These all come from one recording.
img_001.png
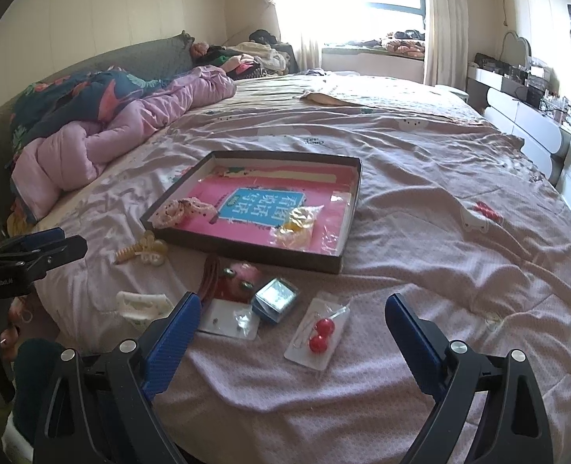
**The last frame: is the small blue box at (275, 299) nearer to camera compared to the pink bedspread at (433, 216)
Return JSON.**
{"answer": true}

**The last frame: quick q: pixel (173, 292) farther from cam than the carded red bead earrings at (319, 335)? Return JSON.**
{"answer": true}

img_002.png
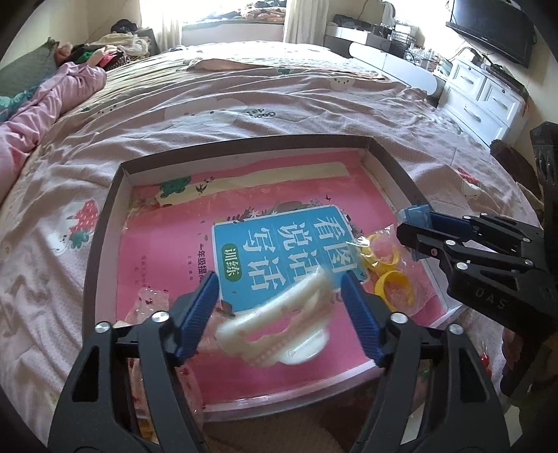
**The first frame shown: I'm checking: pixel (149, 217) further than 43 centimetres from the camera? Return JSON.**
{"answer": false}

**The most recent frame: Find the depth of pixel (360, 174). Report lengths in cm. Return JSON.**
{"answer_cm": 24.9}

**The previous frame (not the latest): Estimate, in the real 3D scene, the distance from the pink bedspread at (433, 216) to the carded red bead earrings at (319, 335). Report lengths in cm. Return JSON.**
{"answer_cm": 24.4}

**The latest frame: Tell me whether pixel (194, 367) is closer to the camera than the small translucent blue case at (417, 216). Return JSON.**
{"answer": true}

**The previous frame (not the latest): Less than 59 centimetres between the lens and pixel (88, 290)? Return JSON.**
{"answer": true}

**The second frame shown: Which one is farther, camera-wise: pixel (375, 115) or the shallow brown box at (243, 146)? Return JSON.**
{"answer": "pixel (375, 115)"}

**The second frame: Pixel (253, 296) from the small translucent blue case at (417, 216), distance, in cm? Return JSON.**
{"answer_cm": 14.2}

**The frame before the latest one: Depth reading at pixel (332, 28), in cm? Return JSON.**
{"answer_cm": 208.7}

